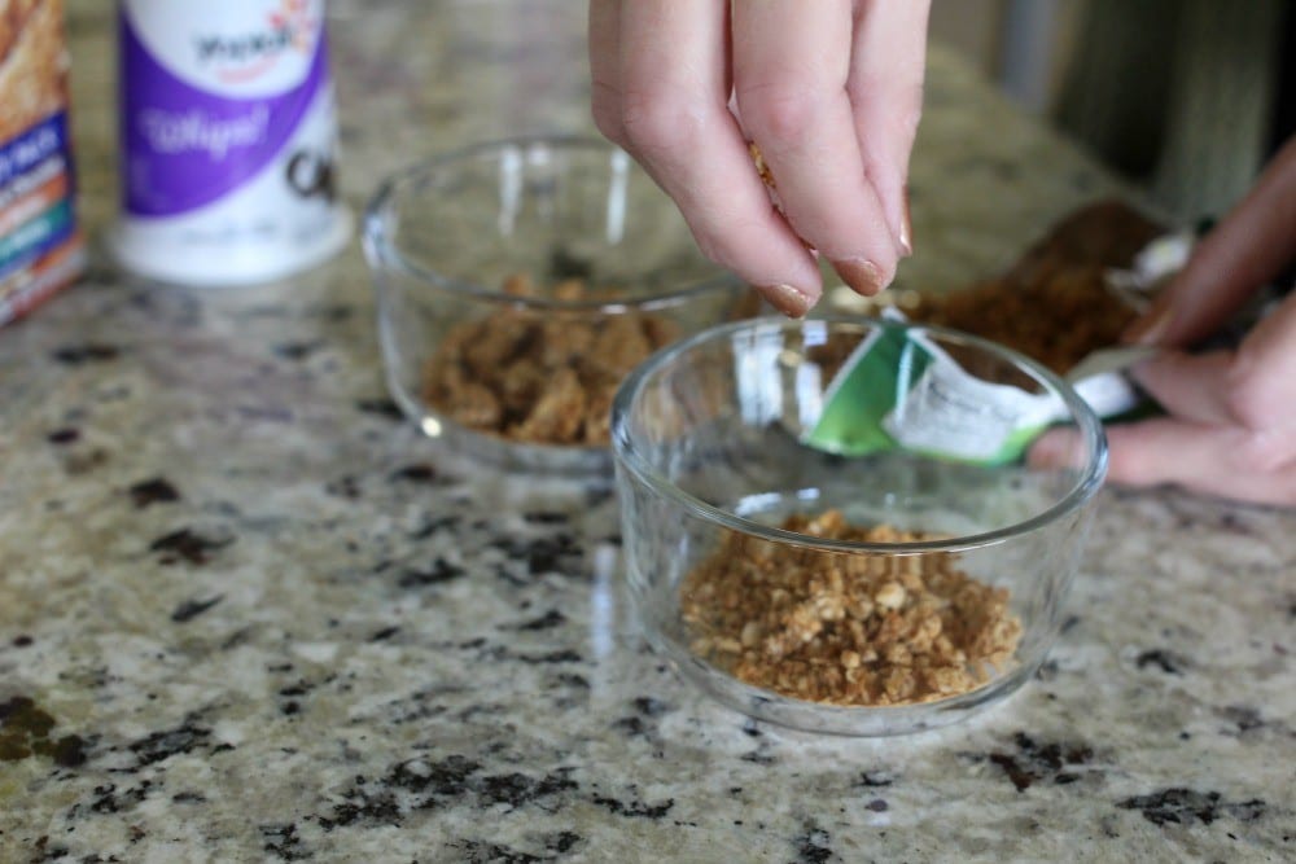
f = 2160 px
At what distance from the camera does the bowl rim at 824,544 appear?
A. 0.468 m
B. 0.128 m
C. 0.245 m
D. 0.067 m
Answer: A
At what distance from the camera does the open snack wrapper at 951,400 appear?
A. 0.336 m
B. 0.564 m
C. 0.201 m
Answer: B
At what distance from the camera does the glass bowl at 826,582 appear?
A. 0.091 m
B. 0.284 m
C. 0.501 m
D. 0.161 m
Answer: C
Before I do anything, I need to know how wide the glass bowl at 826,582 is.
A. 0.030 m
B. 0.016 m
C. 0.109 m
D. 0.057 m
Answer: C
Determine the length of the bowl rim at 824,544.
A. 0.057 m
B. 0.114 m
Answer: B
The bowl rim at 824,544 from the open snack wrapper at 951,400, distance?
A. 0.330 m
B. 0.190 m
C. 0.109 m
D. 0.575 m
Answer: C
